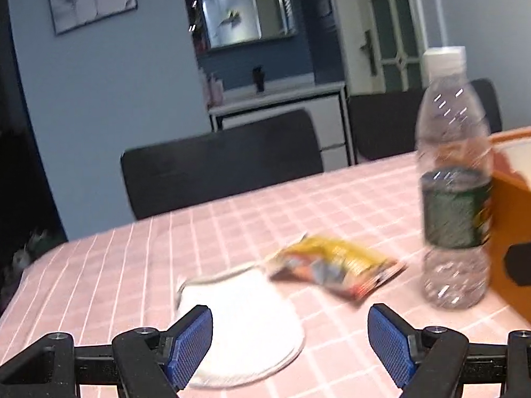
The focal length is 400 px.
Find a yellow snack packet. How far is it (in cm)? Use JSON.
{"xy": [348, 269], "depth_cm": 38.1}
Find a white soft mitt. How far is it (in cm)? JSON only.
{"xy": [259, 334], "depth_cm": 35.9}
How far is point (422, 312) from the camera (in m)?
0.34
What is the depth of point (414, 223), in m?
0.52
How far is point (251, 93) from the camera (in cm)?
254.3
